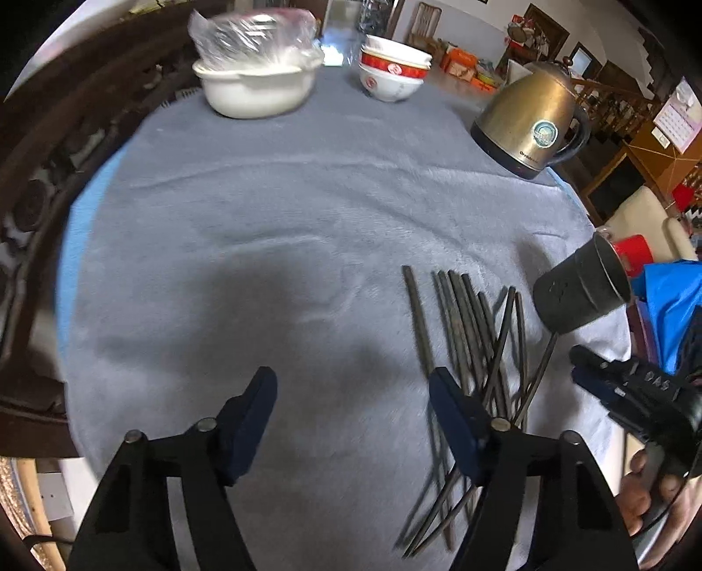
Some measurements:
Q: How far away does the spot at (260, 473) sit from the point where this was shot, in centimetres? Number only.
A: 14.1
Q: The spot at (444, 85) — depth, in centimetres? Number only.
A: 52.0
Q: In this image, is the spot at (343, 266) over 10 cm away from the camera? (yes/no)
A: yes
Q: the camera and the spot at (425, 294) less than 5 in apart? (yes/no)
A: no
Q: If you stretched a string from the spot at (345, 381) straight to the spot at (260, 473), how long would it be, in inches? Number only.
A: 3.4
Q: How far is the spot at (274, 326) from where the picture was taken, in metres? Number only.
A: 0.185
